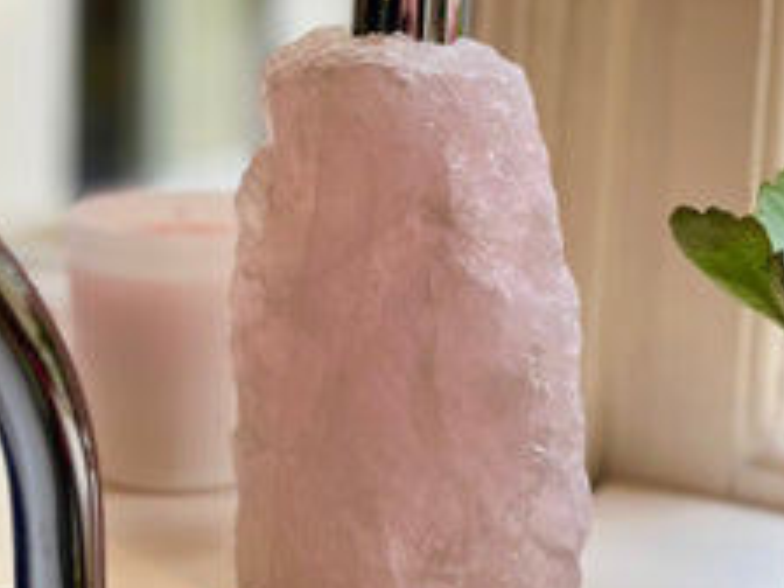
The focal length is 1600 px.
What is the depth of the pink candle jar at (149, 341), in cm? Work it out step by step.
Edges: (149, 190), (149, 493)
True span ≈ 12.9 cm
Apparent span = 493 - 190 = 303 px
Depth = focal length · true span / apparent span = 1600 · 12.9 / 303 = 68.1 cm
